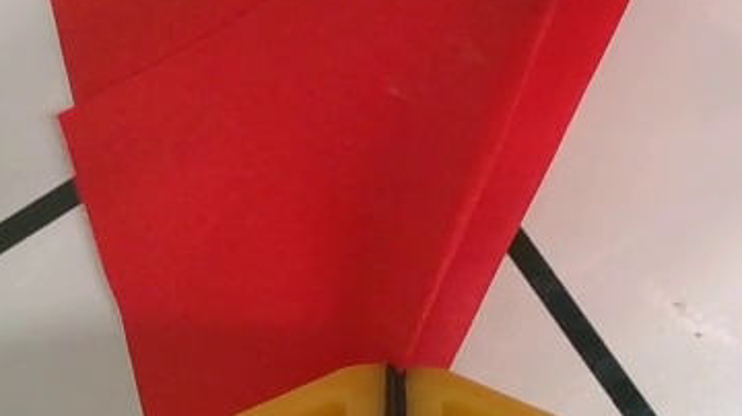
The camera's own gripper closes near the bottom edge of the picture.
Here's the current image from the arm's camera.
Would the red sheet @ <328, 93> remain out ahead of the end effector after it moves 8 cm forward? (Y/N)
N
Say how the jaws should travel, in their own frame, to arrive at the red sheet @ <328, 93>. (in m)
0.010 m to the left, 0.021 m up, 0.040 m forward
